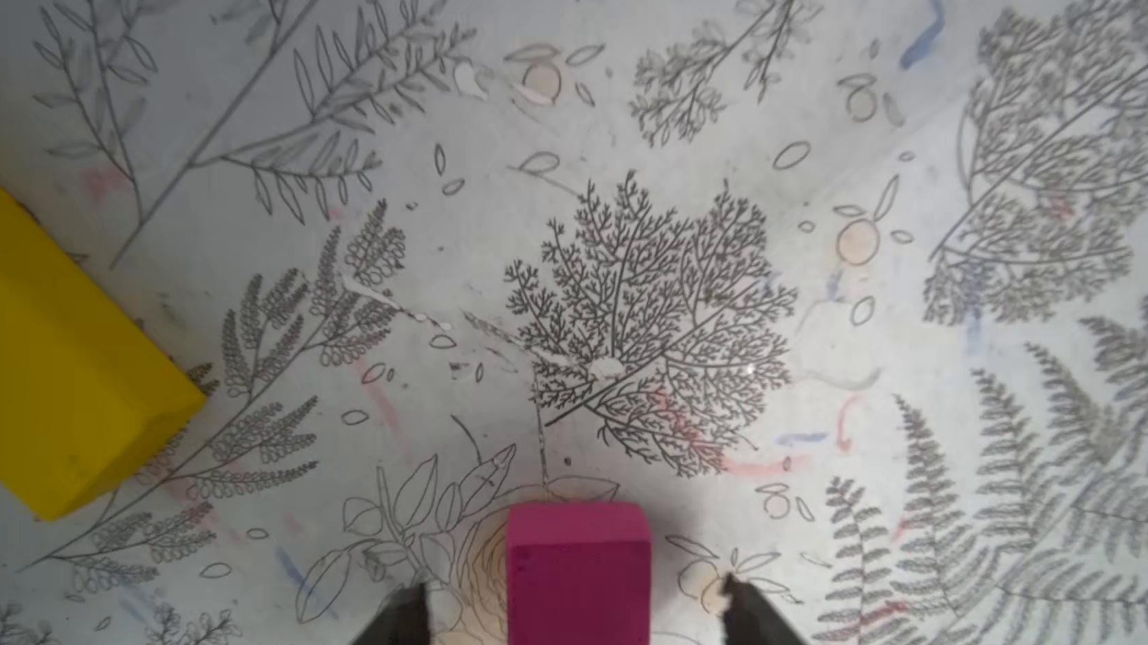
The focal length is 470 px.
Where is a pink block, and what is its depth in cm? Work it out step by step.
Location: (578, 628)
Edge pixels: (507, 626), (649, 626)
Apparent span = 649 - 507 = 142 px
Actual span ≈ 2.6 cm
Distance from the camera = focal length · actual span / apparent span = 470 · 2.6 / 142 = 8.6 cm
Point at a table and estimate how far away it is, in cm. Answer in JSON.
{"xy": [902, 140], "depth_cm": 9.3}
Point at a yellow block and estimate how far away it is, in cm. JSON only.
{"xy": [18, 327], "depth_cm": 7.7}
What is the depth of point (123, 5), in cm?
8.3
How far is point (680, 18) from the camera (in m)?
0.087
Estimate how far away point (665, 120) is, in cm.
9.0
